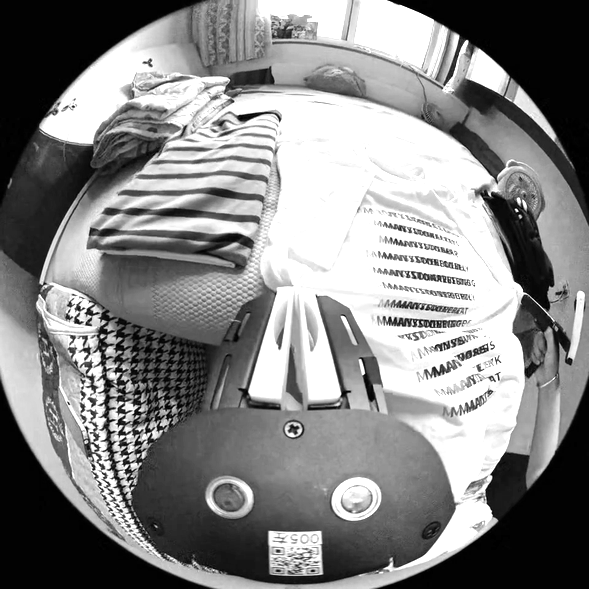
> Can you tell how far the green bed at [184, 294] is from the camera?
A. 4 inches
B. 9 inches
B. 9 inches
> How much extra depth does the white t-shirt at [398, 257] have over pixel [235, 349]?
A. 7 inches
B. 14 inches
A. 7 inches
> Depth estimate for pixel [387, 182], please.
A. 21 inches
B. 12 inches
B. 12 inches
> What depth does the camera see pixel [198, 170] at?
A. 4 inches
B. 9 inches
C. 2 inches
B. 9 inches
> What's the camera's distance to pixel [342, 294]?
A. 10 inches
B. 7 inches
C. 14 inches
A. 10 inches
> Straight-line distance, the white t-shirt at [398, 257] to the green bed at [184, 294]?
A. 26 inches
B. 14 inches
B. 14 inches
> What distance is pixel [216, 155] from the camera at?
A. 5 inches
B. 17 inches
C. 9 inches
C. 9 inches
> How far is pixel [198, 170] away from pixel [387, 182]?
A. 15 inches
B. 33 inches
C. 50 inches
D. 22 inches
A. 15 inches
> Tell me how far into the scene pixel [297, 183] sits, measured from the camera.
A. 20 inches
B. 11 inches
B. 11 inches
